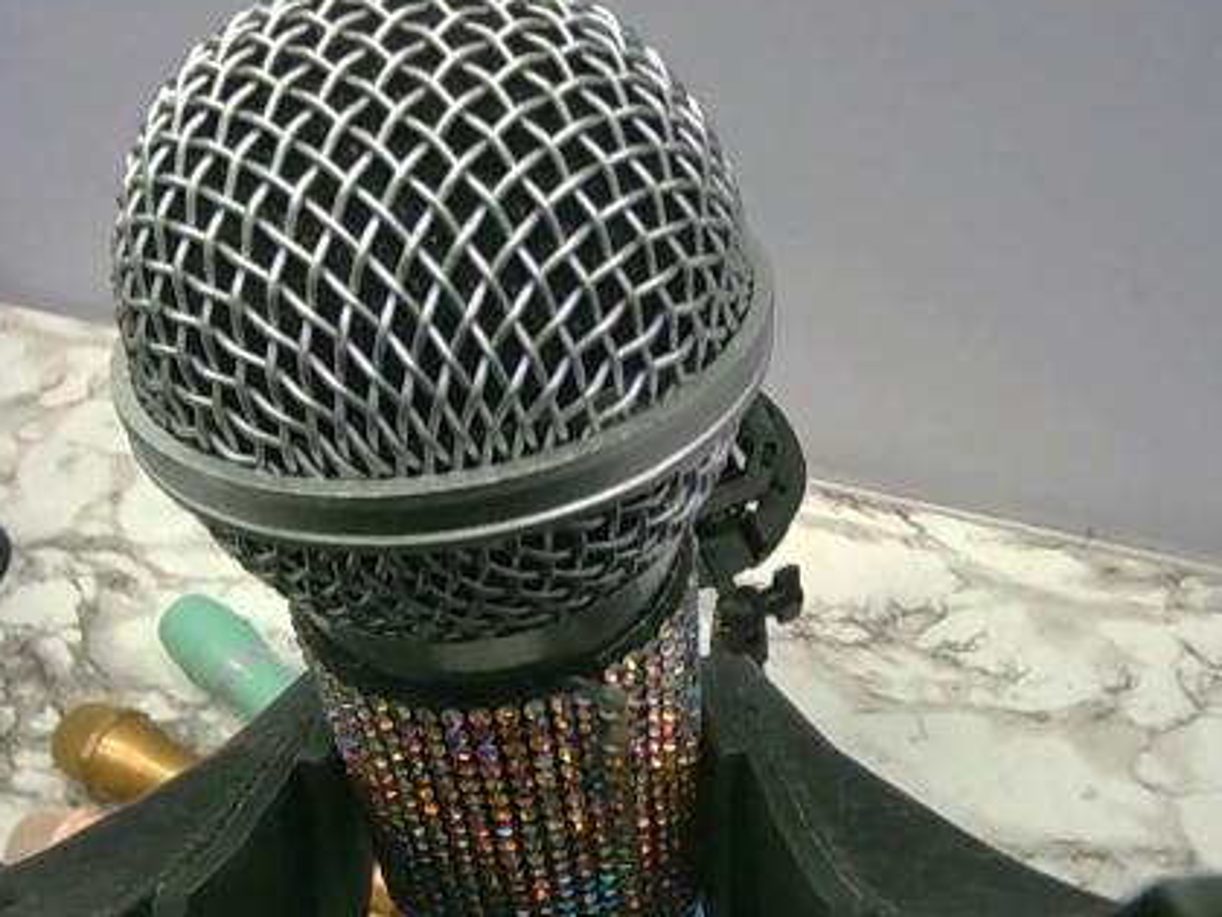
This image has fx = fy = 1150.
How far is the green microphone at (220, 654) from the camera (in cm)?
63.4
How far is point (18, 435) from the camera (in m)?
0.832
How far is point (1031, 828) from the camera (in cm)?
56.1
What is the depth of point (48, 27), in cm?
73.0
